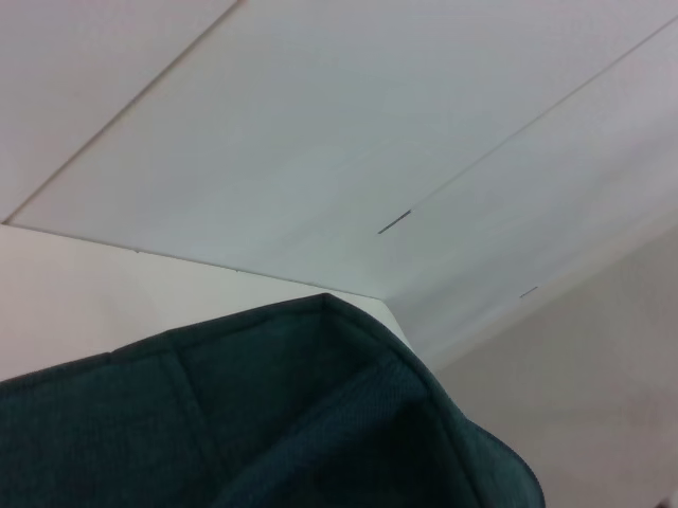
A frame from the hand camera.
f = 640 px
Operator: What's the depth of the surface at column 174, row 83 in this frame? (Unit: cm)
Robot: 36.5
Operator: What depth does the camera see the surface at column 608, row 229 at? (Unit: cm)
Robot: 120.9
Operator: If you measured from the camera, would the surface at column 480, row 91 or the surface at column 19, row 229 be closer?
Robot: surface at column 19, row 229
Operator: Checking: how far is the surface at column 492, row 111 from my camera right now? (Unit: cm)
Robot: 57.5
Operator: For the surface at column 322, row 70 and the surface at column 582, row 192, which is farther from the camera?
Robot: surface at column 582, row 192
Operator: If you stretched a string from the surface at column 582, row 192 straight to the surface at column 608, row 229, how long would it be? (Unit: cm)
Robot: 33.7
